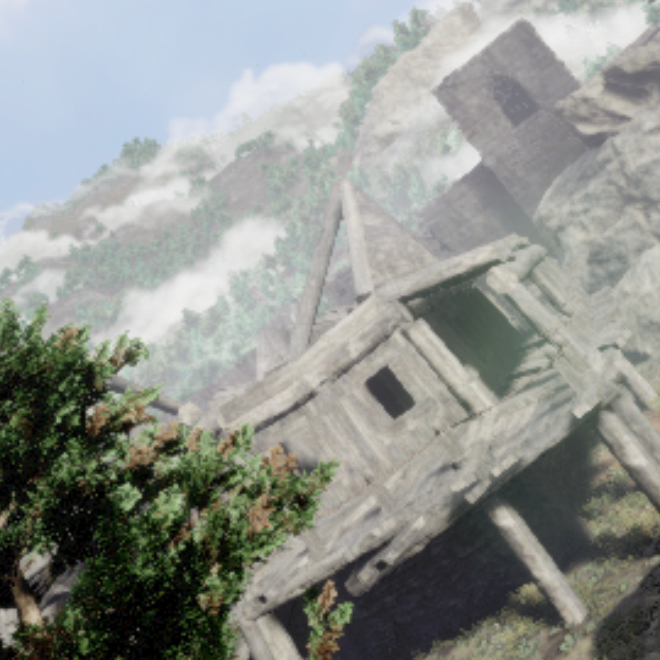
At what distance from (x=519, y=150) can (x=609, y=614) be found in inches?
1189

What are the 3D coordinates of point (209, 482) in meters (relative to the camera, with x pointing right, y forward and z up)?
(-0.96, 6.46, -1.09)

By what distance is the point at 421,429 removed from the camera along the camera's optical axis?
16.0m

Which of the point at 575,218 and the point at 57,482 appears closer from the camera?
the point at 57,482

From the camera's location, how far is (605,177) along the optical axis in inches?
993

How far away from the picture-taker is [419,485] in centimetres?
1444

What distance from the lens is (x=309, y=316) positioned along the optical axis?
19.4m

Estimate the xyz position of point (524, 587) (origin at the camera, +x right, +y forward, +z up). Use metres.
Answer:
(3.41, 15.65, -4.30)

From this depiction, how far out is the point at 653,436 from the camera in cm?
1456

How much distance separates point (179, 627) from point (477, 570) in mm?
9902

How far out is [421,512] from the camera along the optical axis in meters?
13.7

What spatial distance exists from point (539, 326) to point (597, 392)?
3232mm

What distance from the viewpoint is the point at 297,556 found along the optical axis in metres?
15.2

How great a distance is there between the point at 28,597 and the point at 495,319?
1849 cm

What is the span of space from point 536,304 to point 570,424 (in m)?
3.01

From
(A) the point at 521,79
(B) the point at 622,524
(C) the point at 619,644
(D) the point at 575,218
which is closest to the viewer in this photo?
(C) the point at 619,644

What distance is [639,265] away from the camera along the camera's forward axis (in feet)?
73.2

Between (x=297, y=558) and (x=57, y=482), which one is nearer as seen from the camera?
(x=57, y=482)

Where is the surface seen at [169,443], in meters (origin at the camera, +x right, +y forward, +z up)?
(-1.53, 7.73, -0.97)

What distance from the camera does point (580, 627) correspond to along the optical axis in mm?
13021

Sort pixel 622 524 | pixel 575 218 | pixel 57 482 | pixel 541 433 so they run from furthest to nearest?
pixel 575 218 → pixel 622 524 → pixel 541 433 → pixel 57 482

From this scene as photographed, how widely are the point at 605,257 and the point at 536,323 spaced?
11.7m

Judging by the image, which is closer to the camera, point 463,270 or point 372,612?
point 463,270
